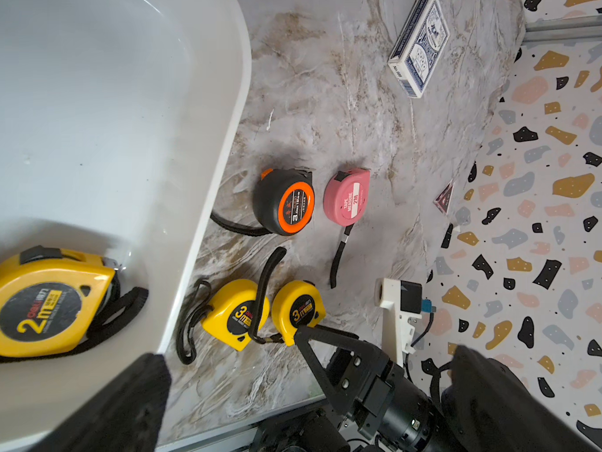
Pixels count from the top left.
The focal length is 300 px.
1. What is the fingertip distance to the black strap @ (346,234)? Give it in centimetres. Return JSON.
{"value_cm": 27.4}
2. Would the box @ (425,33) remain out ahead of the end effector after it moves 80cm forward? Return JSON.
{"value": false}
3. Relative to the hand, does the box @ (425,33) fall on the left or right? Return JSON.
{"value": "right"}
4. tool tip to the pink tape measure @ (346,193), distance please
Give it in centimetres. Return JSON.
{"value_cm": 24.5}
